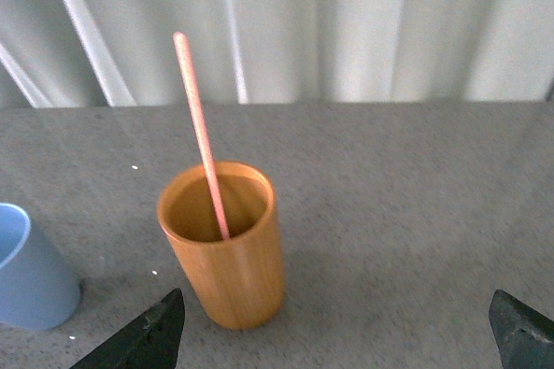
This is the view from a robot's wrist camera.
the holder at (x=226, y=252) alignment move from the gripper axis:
left by 5.5 cm and down by 6.9 cm
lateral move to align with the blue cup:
left by 21.2 cm
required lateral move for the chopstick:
left
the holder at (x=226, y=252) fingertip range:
14.6 cm
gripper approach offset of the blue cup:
14.2 cm
